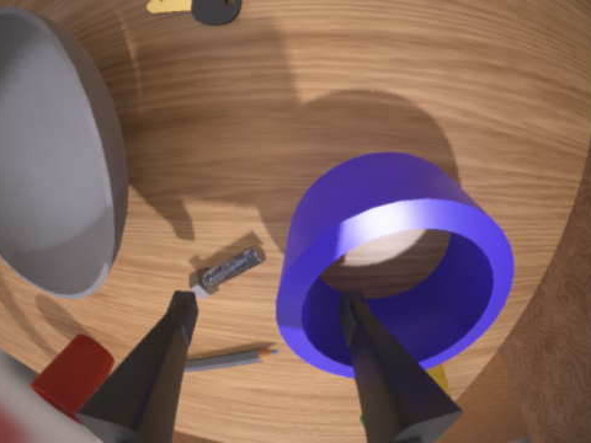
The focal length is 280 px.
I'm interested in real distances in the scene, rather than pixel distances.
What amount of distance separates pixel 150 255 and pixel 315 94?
12.9 centimetres

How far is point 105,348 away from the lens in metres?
0.23

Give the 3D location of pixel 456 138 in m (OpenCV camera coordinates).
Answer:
(0.072, -0.037, 0.110)

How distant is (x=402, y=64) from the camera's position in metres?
0.10

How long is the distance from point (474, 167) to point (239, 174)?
0.11 metres

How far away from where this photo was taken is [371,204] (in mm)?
79

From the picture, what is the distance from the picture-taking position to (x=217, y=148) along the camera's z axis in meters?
0.12

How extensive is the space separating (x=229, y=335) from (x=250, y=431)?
8.60 inches

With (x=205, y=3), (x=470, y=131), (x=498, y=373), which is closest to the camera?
(x=205, y=3)

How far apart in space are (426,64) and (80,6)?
166 millimetres

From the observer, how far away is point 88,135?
0.376 feet

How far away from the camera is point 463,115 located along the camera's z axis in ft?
0.34

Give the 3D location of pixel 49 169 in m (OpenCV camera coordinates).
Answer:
(-0.149, -0.033, 0.125)

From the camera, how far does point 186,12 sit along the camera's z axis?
0.09 meters

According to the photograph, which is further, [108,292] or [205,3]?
[108,292]

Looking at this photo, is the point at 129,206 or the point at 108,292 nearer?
the point at 129,206

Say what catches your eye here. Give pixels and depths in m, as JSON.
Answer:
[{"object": "pencil", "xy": [229, 359], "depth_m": 0.188}, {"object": "key", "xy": [200, 10], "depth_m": 0.087}, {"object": "cup", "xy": [74, 375], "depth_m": 0.178}, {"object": "bowl", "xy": [38, 150], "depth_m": 0.119}, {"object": "bolt", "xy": [224, 272], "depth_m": 0.139}]

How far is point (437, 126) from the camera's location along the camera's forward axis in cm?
10.8
